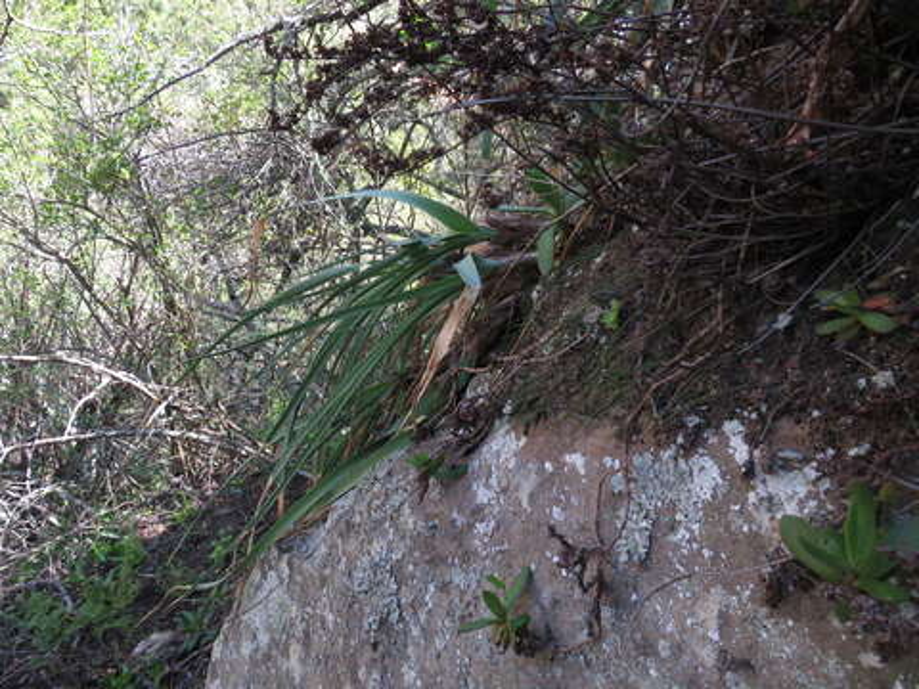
Query: The green strap-like leaf at x=328, y=490: how wide in cm? Roughly is fine.
Result: 3 centimeters
Query: Can you estimate how wide the dry brown leaf at x=447, y=337 actually is in cm? Roughly is fine.
Result: 2 centimeters
Query: Okay, the green sapling leaf at x=814, y=548 versus the clump of green leaf at x=358, y=355: which one's closer to the camera?
(A) the green sapling leaf
(B) the clump of green leaf
Result: (A)
Query: Q: distance between the dry brown leaf at x=447, y=337 and the green strap-like leaf at x=328, y=490?
(A) 41 centimeters
(B) 72 centimeters
(C) 23 centimeters
(D) 126 centimeters
Result: (C)
Query: For a 1.5 centimeters opening, is the green sapling leaf at x=814, y=548 narrow enough?
(A) No
(B) Yes
Result: (A)
